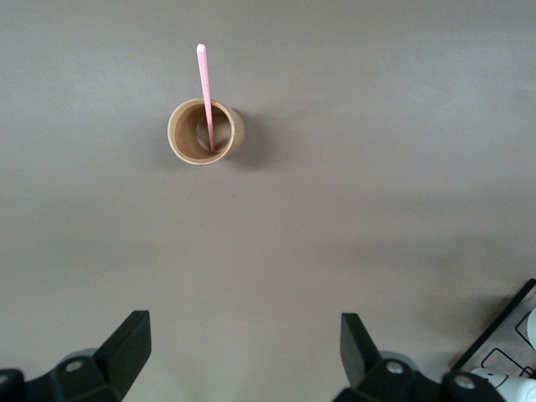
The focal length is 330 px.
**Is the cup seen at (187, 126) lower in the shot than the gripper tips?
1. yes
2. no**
2. no

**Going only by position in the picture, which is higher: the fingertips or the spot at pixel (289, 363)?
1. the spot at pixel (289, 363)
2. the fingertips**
2. the fingertips

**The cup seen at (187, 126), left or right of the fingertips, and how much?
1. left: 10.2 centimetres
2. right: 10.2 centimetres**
1. left: 10.2 centimetres

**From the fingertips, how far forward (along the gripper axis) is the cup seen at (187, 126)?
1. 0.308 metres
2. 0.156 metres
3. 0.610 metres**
1. 0.308 metres

